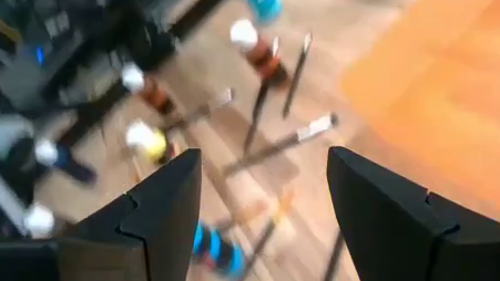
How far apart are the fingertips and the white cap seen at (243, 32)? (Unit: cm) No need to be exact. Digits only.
32
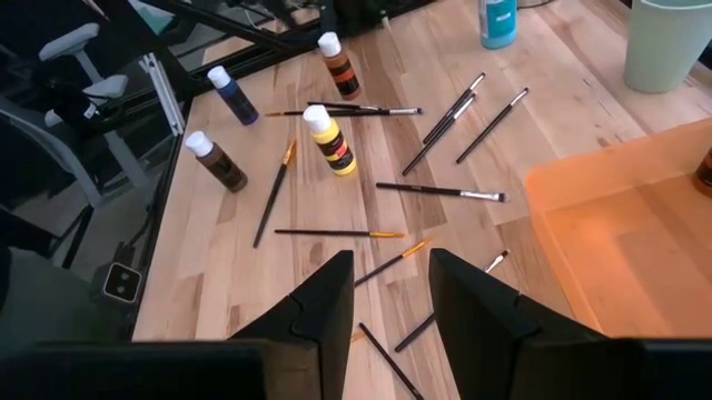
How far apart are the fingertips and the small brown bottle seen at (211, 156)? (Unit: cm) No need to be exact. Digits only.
42
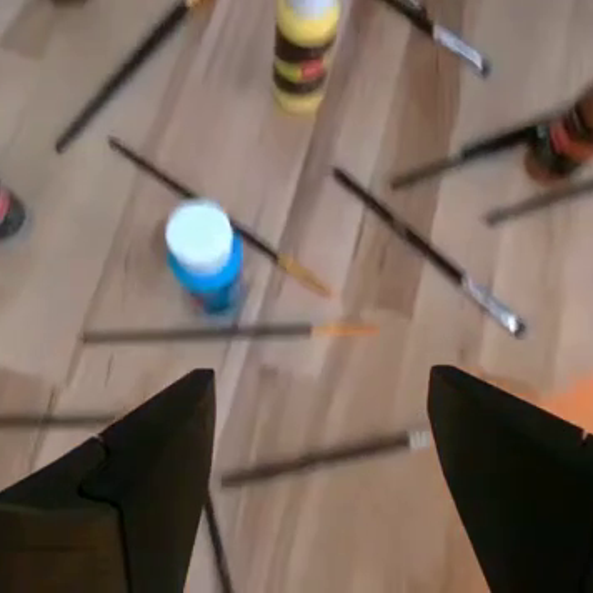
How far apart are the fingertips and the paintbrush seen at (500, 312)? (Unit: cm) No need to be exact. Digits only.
24
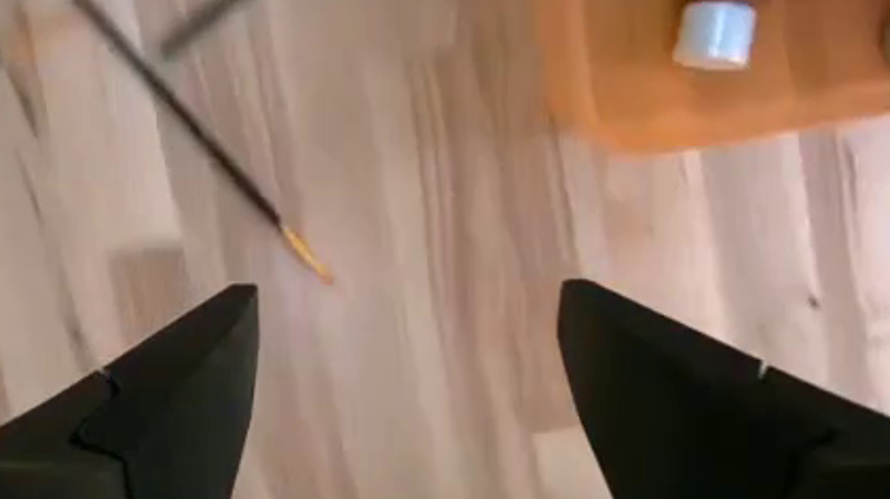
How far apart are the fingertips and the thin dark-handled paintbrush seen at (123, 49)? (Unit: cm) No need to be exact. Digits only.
21
